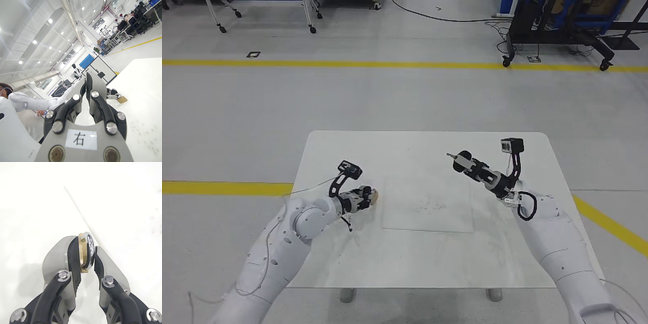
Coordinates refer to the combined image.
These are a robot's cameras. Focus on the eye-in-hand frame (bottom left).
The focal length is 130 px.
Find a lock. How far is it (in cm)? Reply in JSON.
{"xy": [84, 248], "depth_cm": 12.0}
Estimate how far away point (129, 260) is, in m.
0.196
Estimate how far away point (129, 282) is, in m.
0.191
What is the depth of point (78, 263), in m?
0.112
